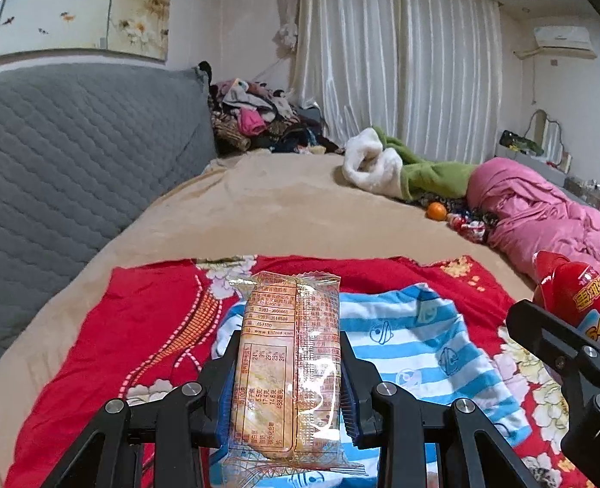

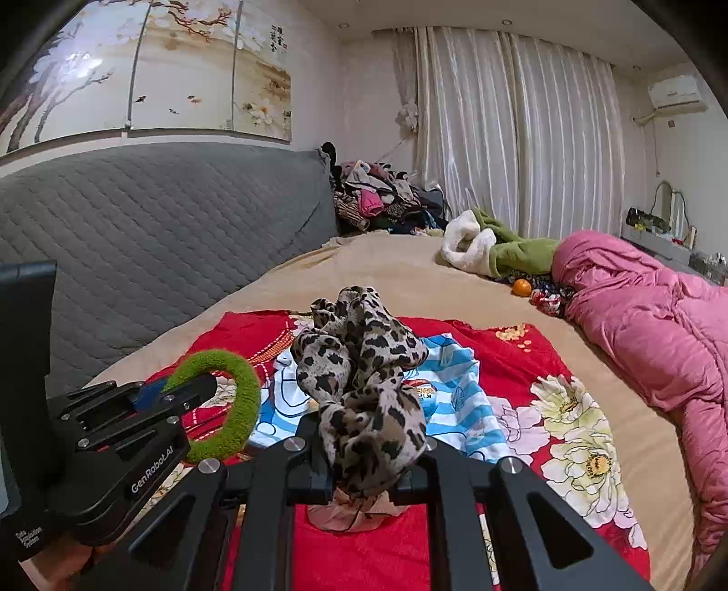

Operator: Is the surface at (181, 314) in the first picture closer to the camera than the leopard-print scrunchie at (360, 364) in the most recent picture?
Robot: no
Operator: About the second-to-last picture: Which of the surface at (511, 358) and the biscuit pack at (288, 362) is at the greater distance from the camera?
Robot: the surface at (511, 358)
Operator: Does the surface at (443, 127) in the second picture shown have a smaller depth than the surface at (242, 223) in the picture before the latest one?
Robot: no
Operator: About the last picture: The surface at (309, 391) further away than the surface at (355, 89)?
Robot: no
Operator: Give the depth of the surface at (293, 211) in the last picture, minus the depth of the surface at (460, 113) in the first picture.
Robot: -32.8 inches
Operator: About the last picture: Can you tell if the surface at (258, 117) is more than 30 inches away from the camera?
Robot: yes
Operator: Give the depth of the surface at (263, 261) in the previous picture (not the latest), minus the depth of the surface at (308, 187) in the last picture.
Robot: -37.9 inches
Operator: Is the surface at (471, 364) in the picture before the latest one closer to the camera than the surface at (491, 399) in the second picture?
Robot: yes
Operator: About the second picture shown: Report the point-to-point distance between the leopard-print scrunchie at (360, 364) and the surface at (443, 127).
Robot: roughly 105.9 inches
